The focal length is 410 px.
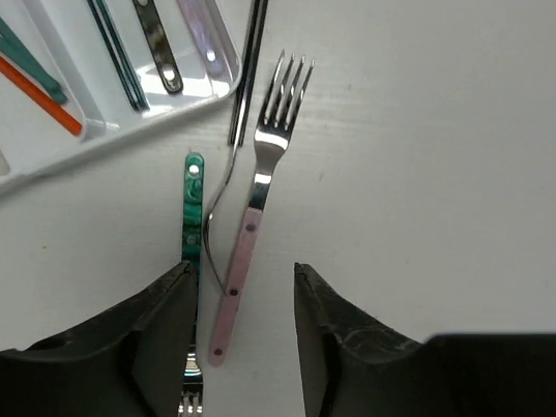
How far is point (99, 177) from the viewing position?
0.264 m

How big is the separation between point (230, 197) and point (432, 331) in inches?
7.28

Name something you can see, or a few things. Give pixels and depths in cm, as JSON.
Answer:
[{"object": "white plastic cutlery tray", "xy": [91, 150], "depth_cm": 24.8}, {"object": "white counter", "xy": [432, 160], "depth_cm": 29.5}, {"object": "pink-handled metal fork", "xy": [254, 210], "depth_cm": 27.4}, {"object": "teal-handled metal fork", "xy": [191, 217], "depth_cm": 26.7}]

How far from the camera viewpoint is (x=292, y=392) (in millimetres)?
301

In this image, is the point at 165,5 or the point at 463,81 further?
the point at 463,81

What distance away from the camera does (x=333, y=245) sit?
29.2 centimetres

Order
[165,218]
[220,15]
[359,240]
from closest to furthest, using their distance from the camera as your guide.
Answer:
[220,15], [165,218], [359,240]

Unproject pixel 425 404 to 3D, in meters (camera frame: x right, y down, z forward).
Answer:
(0.013, 0.017, 0.035)

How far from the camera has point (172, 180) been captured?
271 mm

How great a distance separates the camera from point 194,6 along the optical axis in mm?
251

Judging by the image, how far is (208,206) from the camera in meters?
0.275

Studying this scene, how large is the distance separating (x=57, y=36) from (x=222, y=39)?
10.1 centimetres

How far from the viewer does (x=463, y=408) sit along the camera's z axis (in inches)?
1.21

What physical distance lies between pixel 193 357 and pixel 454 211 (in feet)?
0.712

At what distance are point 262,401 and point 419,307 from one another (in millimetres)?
138

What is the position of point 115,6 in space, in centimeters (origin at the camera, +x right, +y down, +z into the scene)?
(-10.0, -12.4, 24.8)

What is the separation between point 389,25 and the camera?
0.280 metres

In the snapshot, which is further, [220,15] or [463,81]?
[463,81]
